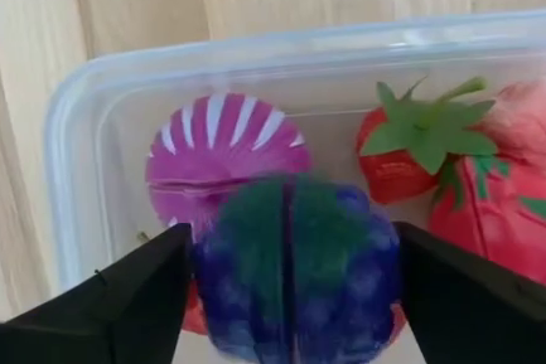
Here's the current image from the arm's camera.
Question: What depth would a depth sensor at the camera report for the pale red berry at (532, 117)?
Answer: It's about 115 millimetres away.

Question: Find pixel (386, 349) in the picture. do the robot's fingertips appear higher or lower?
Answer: The robot's fingertips are higher in the picture.

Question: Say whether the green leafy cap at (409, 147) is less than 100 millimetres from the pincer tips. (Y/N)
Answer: Y

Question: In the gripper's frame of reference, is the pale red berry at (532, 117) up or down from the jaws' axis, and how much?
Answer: Shift 29 millimetres up.

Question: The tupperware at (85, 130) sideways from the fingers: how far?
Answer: Roughly 79 millimetres left for the tupperware at (85, 130).

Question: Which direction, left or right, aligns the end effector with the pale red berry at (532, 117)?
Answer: Pretty sure it's right.

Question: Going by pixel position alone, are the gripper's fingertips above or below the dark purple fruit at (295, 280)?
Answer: In the 2D image, the gripper's fingertips are above the dark purple fruit at (295, 280).

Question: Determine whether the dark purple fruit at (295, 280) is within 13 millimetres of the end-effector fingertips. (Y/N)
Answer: N

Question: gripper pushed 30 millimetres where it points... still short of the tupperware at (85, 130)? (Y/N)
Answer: Y

